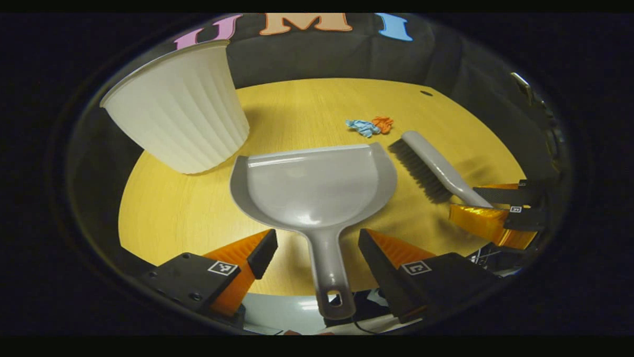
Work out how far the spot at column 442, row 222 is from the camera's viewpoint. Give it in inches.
Estimated at 7.8 inches.
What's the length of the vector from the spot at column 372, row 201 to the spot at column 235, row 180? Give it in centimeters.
roughly 18.4 centimeters
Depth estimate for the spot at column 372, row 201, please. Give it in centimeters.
Approximately 20.6 centimeters.
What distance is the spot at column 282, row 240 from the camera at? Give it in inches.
Looks like 7.6 inches.
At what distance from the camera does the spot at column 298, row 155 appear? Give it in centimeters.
25.2 centimeters or so.
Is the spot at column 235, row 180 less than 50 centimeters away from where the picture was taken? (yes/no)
Yes
